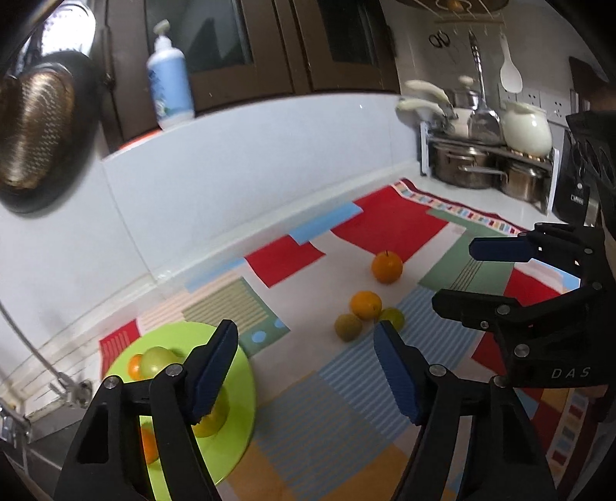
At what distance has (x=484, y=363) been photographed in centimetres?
16.6

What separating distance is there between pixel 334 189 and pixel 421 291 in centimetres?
28.1

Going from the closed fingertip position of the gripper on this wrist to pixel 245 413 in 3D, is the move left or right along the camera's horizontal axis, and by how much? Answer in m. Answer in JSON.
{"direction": "left", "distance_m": 0.050}

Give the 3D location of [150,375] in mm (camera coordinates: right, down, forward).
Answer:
(-154, 113, 179)

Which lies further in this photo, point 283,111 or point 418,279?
point 283,111

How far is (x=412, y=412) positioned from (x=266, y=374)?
182mm

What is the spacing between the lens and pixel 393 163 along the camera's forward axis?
0.551m

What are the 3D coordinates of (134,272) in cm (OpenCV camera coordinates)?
(-26.2, 1.6, 29.4)

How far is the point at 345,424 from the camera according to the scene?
0.161m

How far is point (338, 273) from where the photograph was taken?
0.328m

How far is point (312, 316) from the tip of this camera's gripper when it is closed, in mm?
142

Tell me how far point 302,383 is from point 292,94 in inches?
19.38

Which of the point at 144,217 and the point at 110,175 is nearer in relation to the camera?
the point at 110,175

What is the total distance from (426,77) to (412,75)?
0.151 feet

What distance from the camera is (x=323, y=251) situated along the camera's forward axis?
14.79 inches

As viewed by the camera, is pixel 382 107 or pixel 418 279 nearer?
pixel 418 279

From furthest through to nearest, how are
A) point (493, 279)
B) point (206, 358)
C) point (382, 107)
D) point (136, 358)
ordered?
point (382, 107) > point (493, 279) > point (136, 358) > point (206, 358)

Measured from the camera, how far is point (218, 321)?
286 millimetres

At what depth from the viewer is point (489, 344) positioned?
18.1cm

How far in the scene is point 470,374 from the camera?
164 millimetres

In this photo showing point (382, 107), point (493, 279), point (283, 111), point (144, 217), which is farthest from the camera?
point (382, 107)

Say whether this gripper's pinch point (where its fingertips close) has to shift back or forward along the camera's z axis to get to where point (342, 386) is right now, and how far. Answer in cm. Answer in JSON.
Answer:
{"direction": "forward", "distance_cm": 6.1}

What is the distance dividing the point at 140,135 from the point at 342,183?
400 mm

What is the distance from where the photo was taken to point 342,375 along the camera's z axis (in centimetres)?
20.1

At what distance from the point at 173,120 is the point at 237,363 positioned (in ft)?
1.082

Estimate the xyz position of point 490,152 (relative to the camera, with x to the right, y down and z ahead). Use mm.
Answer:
(476, -281, 421)

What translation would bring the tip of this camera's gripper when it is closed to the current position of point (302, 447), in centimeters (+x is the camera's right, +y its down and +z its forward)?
(-0.2, 11.5, 1.9)
